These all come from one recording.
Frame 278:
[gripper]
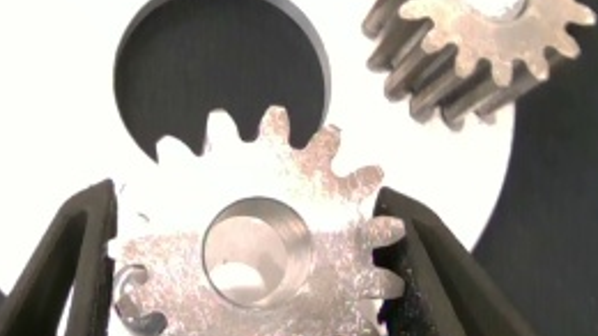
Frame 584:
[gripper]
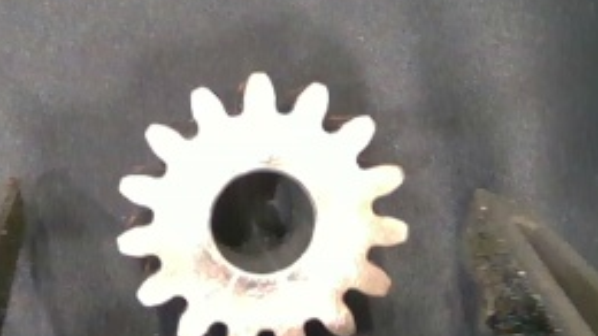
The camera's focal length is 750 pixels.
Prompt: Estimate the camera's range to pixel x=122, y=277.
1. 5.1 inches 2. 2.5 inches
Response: 1

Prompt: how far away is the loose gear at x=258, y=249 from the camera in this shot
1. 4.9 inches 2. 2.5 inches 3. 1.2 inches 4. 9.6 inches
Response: 1

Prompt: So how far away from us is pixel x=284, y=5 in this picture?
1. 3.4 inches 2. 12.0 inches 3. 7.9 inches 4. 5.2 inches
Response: 4

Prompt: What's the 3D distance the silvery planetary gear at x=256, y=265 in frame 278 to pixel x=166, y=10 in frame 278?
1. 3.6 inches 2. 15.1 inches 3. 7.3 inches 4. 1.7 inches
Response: 1

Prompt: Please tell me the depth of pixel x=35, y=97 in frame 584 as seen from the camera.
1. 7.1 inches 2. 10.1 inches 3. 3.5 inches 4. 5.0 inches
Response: 4

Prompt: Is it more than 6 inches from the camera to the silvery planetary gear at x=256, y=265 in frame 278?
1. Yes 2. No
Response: 2

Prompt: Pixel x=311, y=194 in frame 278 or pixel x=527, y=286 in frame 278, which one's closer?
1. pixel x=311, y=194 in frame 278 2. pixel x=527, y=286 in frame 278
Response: 1

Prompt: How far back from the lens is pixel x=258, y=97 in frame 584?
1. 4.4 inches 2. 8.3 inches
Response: 1

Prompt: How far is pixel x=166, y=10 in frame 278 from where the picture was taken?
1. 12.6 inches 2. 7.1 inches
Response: 2

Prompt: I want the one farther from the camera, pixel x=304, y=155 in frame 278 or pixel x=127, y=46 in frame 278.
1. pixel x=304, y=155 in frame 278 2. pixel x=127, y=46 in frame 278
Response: 2

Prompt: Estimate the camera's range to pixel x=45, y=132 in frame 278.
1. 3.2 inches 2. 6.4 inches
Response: 2

